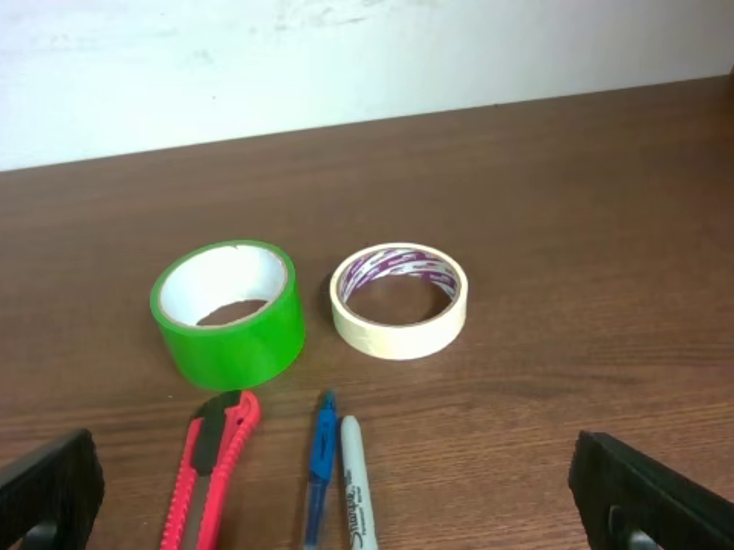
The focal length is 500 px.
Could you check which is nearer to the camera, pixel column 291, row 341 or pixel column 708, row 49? pixel column 291, row 341
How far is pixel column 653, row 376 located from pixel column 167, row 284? 29.5 cm
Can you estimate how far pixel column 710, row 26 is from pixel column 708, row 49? 2.8 cm
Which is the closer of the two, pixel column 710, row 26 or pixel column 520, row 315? pixel column 520, row 315
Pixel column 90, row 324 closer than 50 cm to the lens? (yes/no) yes
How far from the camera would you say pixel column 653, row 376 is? 29.3 cm
